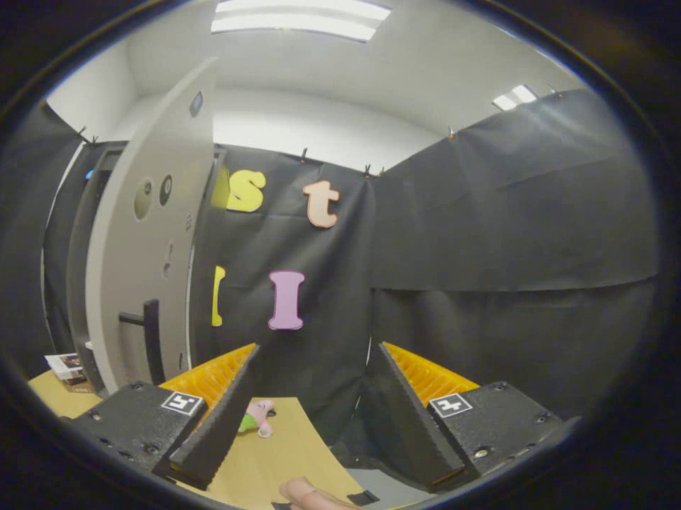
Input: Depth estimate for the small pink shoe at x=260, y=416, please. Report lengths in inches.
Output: About 23.1 in.
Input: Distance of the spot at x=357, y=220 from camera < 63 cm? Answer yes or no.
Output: no
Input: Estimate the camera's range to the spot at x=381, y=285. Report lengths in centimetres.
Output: Estimated at 121.1 cm.
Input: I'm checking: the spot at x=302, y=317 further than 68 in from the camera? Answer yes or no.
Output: no
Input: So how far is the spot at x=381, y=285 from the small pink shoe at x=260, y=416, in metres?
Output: My estimate is 0.917 m.
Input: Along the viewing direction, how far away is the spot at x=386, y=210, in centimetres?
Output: Somewhere near 128.5 cm.
